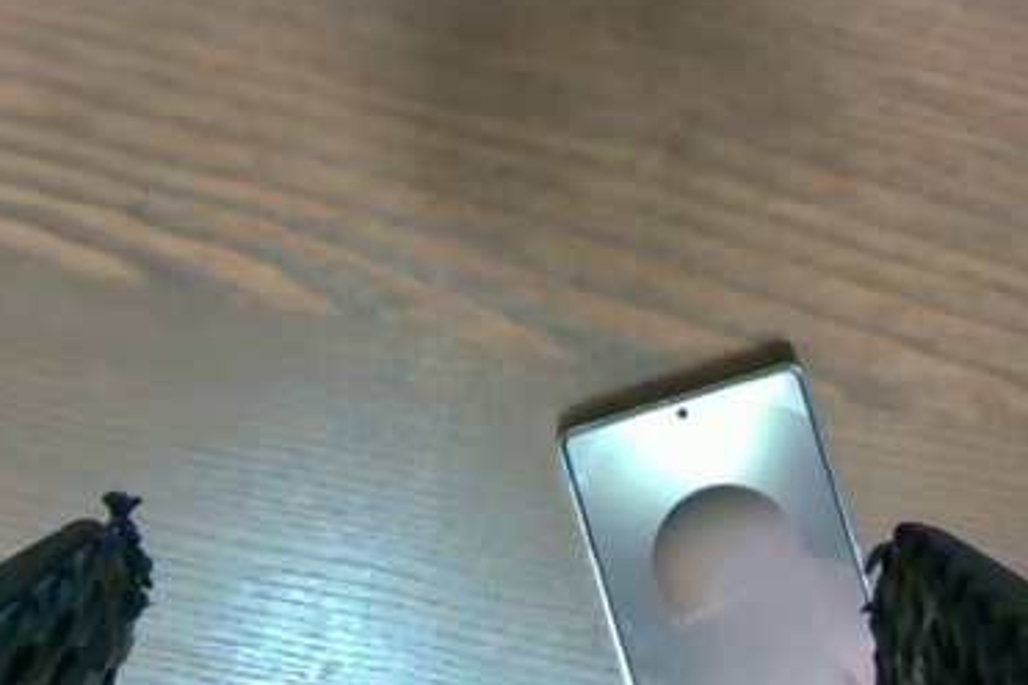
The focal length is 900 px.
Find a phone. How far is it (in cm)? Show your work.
Position in the image: (728, 562)
Opposite edges: (610, 615), (855, 540)
Size in pixels = sqrt((855 - 610)^2 + (615 - 540)^2) = 256 px
Real size ≈ 7.8 cm
Depth = focal length * real size / size in pixels = 900 * 7.8 / 256 = 27.4 cm
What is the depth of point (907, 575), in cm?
9.2
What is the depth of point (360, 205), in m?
0.282
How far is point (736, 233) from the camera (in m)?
0.286
